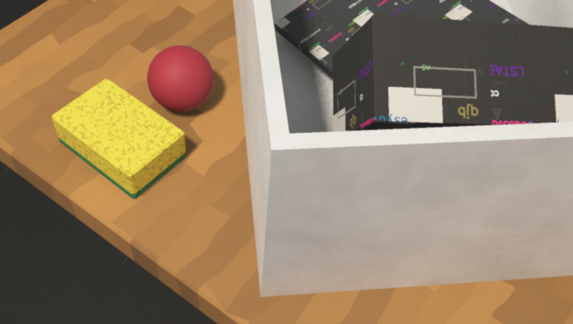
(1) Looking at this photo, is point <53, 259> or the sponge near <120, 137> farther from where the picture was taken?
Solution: point <53, 259>
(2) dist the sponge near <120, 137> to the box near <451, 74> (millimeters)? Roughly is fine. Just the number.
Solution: 259
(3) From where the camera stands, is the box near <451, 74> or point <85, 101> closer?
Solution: box near <451, 74>
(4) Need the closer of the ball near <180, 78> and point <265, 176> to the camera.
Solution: point <265, 176>
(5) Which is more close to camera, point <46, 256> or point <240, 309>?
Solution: point <240, 309>
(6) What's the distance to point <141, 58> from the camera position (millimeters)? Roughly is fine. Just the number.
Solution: 640
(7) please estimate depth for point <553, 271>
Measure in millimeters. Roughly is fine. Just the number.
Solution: 515
